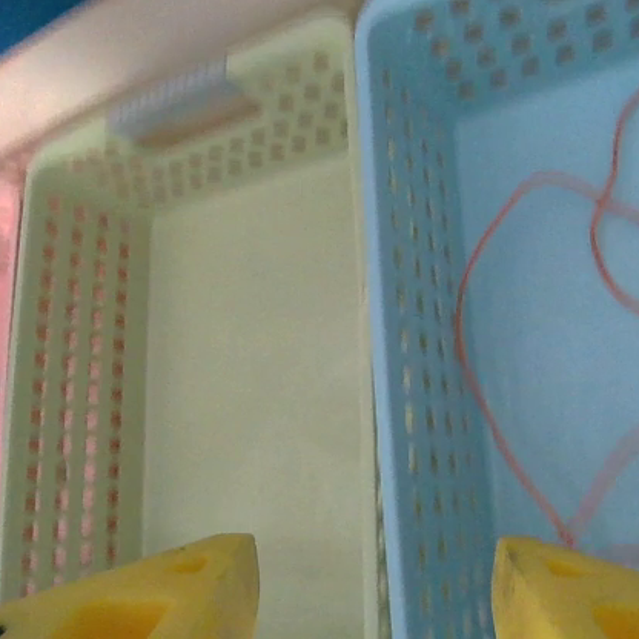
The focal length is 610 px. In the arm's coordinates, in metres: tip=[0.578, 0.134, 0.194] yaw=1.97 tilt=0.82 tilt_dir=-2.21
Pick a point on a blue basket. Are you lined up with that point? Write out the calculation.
Blue basket: at (495, 82)
Spot straight below the gripper: (576, 511)
Error right in the image ≈ -0.017 m
Error up in the image ≈ 0.181 m
Image right, in the arm's axes = (cos(yaw), sin(yaw)) = (cos(1.97), sin(1.97)) = (-0.389, 0.921)
Image up, in the arm's axes = (-sin(yaw), cos(yaw)) = (-0.921, -0.389)
Move = error right * image right + error up * image up = -0.017 * (-0.389, 0.921) + 0.181 * (-0.921, -0.389) = (-0.160, -0.086) m
Target = tip + move = (0.578, 0.134) + (-0.160, -0.086) = (0.418, 0.048) m
Length of the move = sqrt((-0.160)^2 + (-0.086)^2) = 0.182 m
Lined up (within 0.02 m)? 0.182 >= 0.02, so no
